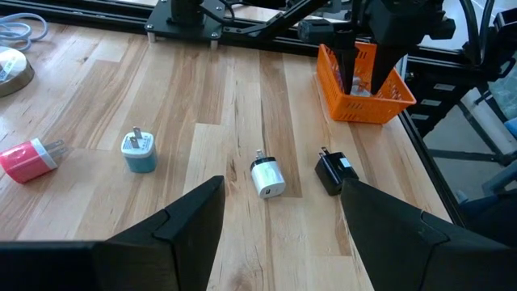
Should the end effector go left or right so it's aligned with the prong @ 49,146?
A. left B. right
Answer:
A.
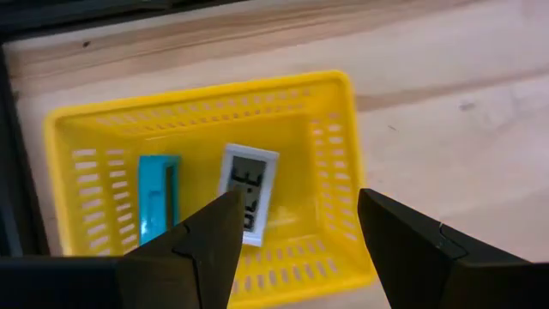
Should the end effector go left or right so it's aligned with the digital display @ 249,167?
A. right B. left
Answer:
B.
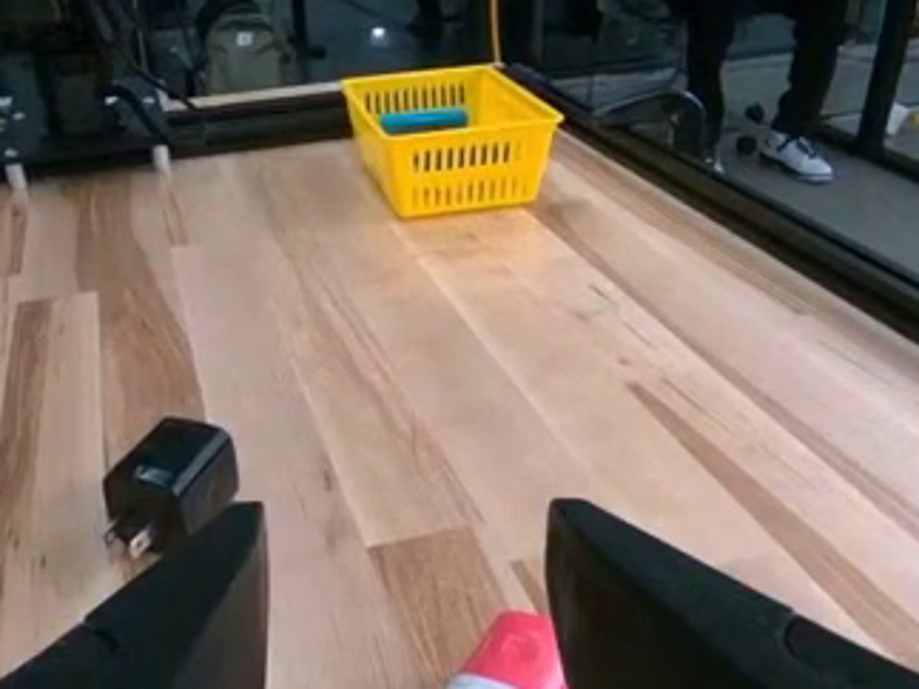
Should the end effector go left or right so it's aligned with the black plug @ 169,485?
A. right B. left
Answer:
B.
